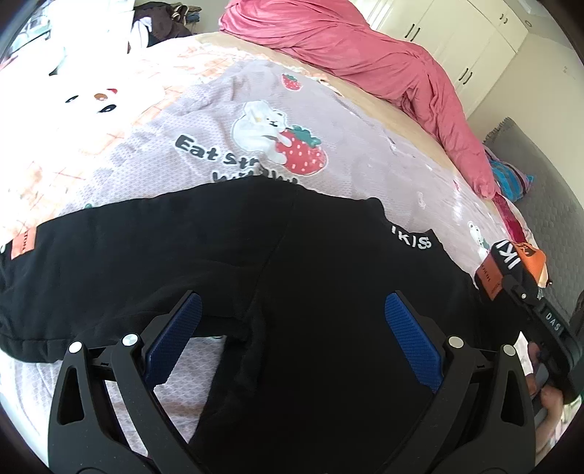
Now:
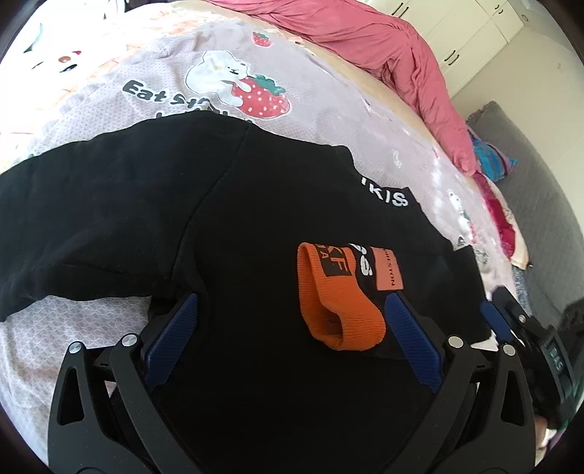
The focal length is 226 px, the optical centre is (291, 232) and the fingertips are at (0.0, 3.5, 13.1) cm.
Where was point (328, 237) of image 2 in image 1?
[366, 285]
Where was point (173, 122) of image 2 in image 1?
[233, 188]
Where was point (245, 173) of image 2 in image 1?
[300, 236]
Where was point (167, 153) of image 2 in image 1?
[234, 220]
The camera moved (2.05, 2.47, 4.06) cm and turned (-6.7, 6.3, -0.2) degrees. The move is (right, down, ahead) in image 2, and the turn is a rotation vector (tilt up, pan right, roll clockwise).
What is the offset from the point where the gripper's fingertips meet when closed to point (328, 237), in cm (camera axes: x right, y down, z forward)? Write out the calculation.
Match in image 1: (366, 285)
Lens distortion: too large to triangulate
Depth ≈ 18.4 cm
Right of the camera = (x - centre x) × depth / focal length = (328 - 291) × 18.4 / 226 = 3.0 cm
Down from the camera = (y - centre y) × depth / focal length = (237 - 232) × 18.4 / 226 = 0.4 cm
From the fingertips = (right, down, depth) - fingertips = (3.0, 0.4, 18.4) - (0.0, 3.5, 13.1) = (3.0, -3.1, 5.3) cm
Is that point where the fingertips would close? no
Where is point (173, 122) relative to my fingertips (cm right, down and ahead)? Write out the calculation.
Match in image 1: (233, 188)
Lens distortion: too large to triangulate
Depth ≈ 14.9 cm
Right of the camera ≈ -9.6 cm
Down from the camera ≈ -8.9 cm
From the fingertips = (right, down, depth) - fingertips = (-9.6, -8.9, 14.9) - (0.0, 3.5, 13.1) = (-9.6, -12.4, 1.8) cm
Is that point where the fingertips would close? no
